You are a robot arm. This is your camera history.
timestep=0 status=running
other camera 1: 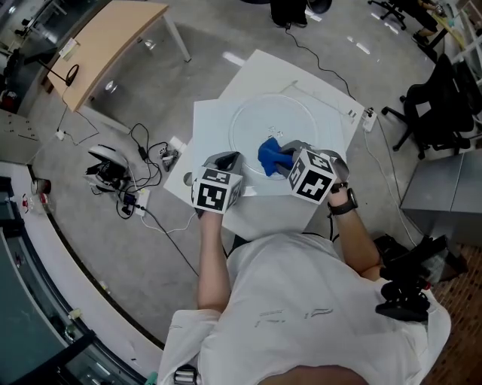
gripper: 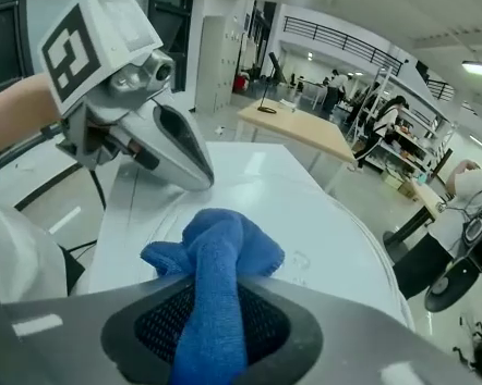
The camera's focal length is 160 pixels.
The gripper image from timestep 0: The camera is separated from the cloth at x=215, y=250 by 0.09 m.
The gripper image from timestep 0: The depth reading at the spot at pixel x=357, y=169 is 2.90 m.
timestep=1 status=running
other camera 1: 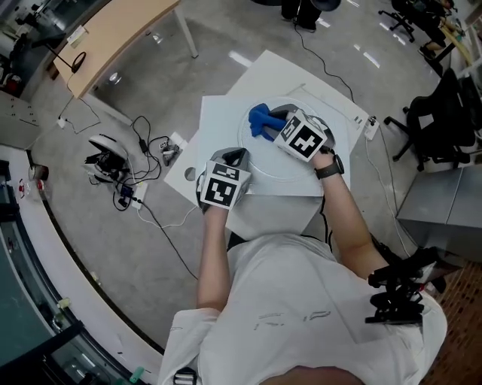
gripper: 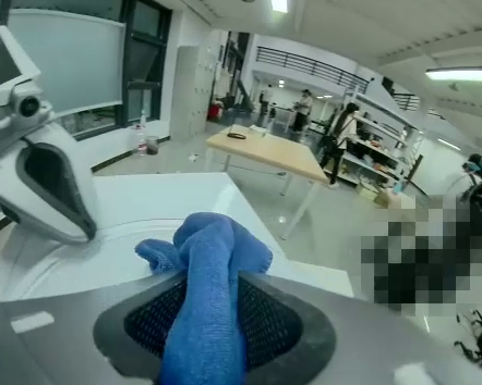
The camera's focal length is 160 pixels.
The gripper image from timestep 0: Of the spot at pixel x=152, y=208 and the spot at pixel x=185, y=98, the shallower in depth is the spot at pixel x=152, y=208.
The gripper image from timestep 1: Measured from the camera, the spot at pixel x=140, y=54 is 1.84 m away.
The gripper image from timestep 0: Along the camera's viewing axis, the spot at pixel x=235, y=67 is 2.91 m out.
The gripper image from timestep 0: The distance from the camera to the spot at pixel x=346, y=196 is 2.16 m.
